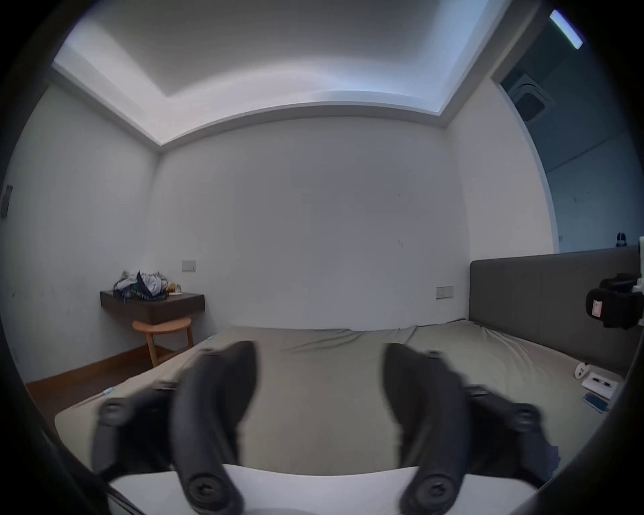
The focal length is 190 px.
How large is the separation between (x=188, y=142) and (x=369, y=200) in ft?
6.685

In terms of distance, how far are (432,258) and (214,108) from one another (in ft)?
8.568

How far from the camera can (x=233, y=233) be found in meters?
1.435

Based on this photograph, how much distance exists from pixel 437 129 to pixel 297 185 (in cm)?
153.4

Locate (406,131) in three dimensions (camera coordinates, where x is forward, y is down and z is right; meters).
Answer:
(1.420, -1.189, 0.785)

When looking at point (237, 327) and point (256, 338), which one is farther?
point (237, 327)

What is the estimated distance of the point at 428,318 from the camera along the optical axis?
4.358 feet

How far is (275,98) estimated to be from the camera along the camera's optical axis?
1.400 m

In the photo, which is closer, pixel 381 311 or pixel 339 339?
pixel 339 339

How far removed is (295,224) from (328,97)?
1.290 meters

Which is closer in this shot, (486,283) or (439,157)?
(486,283)

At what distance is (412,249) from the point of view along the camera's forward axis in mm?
1364

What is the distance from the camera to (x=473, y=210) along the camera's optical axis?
1.251 metres

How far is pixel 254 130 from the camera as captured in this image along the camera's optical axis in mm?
1484

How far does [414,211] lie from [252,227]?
1.292m

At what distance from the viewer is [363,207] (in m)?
1.398

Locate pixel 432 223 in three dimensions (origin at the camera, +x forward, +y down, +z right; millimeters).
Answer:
(1366, -285, 886)

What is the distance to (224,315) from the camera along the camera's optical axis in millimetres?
1406

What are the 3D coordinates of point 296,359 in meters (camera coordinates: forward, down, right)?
(0.897, 0.521, -0.136)

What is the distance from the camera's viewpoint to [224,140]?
4.902 ft

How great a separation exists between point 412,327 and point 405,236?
70.6 centimetres
